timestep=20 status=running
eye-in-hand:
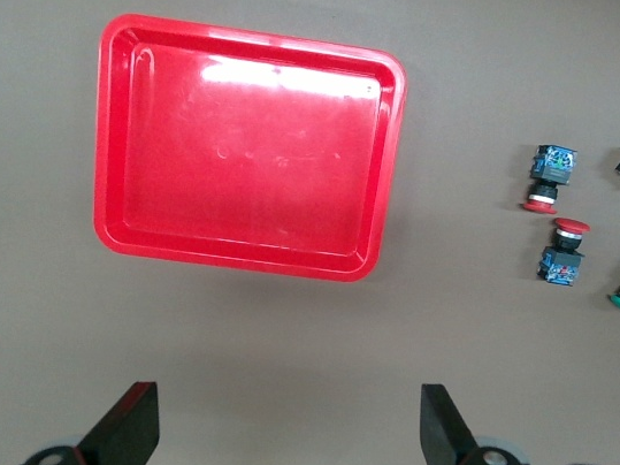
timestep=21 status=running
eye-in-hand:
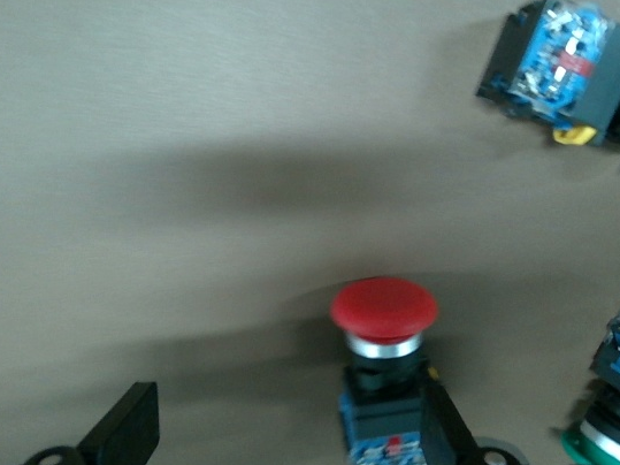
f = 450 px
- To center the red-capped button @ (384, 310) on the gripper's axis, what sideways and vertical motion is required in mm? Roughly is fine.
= right 35 / up 31
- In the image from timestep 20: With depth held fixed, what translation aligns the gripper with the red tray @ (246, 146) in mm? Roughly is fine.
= left 75 / up 122
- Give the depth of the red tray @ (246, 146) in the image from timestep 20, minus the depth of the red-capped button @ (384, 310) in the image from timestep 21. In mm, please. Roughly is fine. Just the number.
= 359
